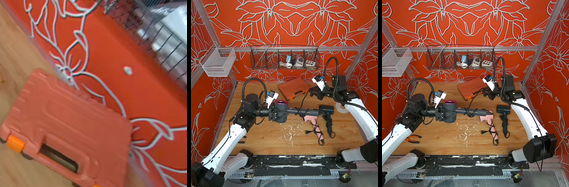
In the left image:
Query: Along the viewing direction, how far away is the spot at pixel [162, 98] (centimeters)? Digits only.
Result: 52.8
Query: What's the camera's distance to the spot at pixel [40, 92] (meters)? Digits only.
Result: 0.488
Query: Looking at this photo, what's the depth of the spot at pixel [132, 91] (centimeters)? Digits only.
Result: 56.1
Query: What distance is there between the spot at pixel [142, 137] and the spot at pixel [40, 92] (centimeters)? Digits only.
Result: 26.2
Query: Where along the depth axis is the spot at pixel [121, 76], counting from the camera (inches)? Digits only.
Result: 22.2
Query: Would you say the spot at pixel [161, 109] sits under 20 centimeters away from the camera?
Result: No.
